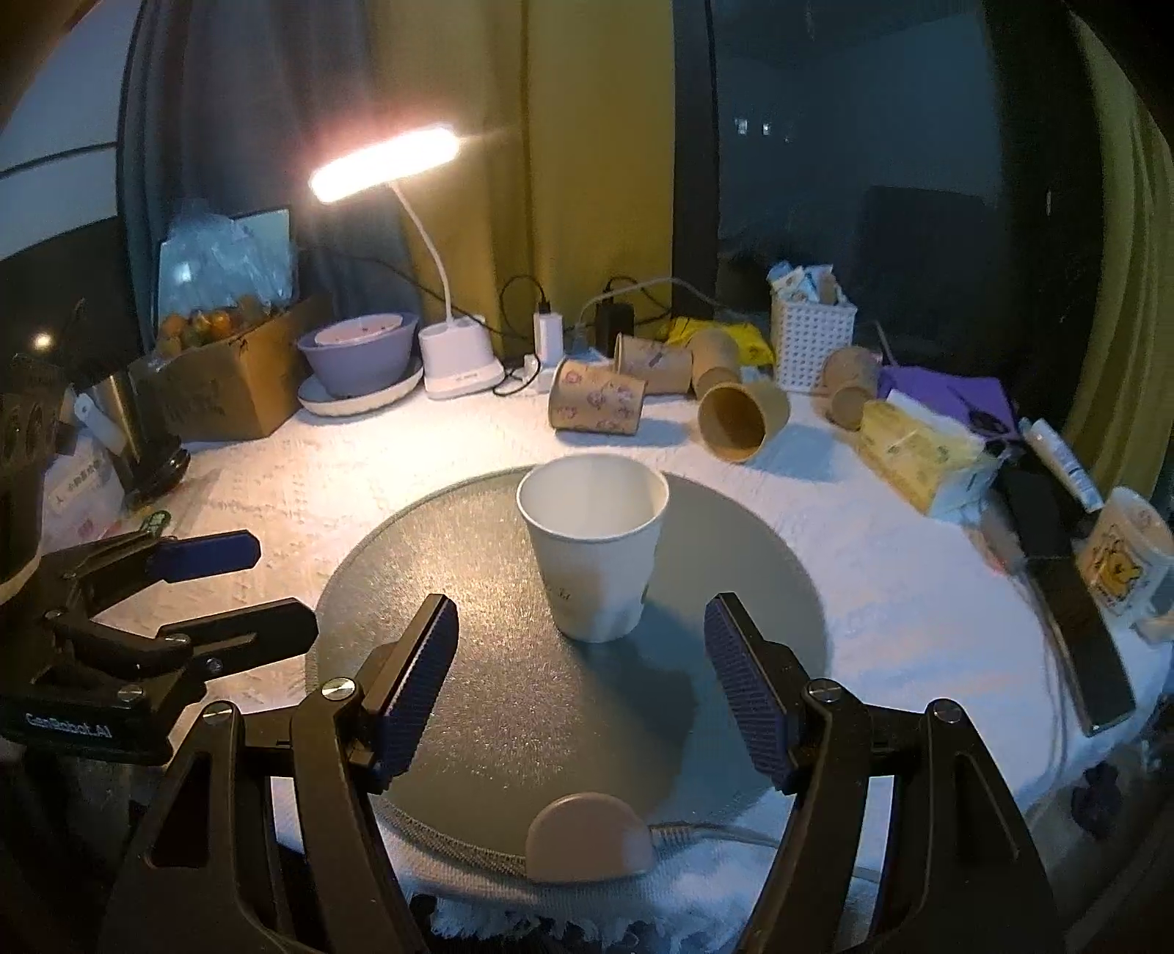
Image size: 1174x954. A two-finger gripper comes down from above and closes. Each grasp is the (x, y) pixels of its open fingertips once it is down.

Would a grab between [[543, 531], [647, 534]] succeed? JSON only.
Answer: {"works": false, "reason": "too_narrow"}

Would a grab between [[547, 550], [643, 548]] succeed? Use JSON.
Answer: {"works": false, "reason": "too_narrow"}

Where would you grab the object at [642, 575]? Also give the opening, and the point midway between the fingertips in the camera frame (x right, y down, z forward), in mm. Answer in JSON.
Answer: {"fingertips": [[505, 540], [682, 535]], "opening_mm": 90, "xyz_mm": [6, 30, 225]}

